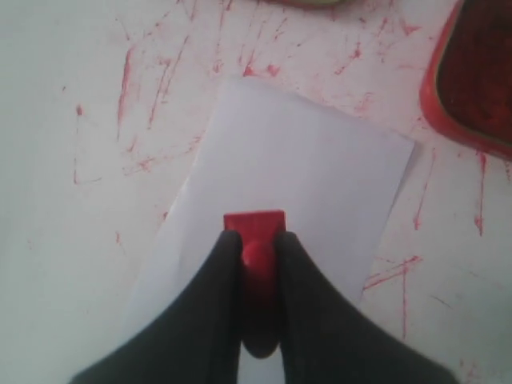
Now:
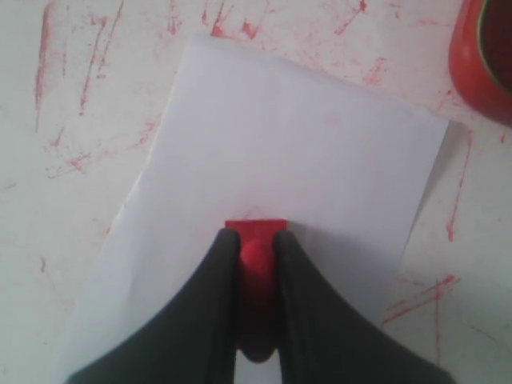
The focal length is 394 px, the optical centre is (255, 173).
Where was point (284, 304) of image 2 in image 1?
on the gripper
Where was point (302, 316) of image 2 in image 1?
on the gripper
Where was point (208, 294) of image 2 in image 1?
on the gripper
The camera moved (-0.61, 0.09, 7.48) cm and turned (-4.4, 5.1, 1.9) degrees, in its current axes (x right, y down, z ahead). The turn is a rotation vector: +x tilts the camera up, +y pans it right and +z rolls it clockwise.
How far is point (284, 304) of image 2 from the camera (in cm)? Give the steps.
In image 1: it moves with the camera, so can't triangulate
Depth ≈ 9.3 cm
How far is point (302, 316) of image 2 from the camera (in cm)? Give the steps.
In image 1: it moves with the camera, so can't triangulate
Depth ≈ 7.9 cm
